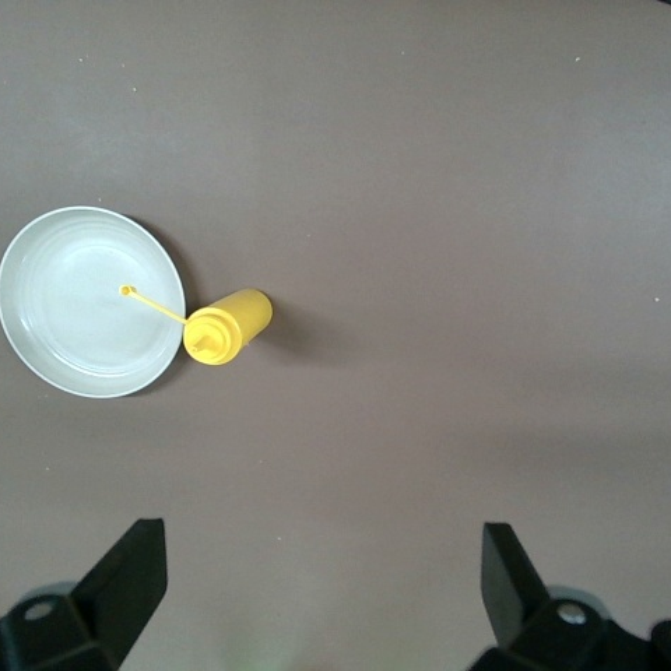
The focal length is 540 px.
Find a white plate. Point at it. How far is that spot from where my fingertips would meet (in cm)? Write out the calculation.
Where the fingertips would meet: at (328, 534), depth ≈ 16.4 cm
White plate: at (85, 336), depth ≈ 57.4 cm
Forward = object depth - fingertip depth = 57.4 - 16.4 = 41.0 cm
Right of the fingertips ≈ -28.6 cm
Down from the fingertips ≈ -6.1 cm
Total distance = √(forward² + right² + down²) = √(41.0² + (-28.6)² + (-6.1)²) = 50.4 cm
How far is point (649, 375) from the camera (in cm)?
56.2
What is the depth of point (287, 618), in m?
0.635
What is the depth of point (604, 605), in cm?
61.2
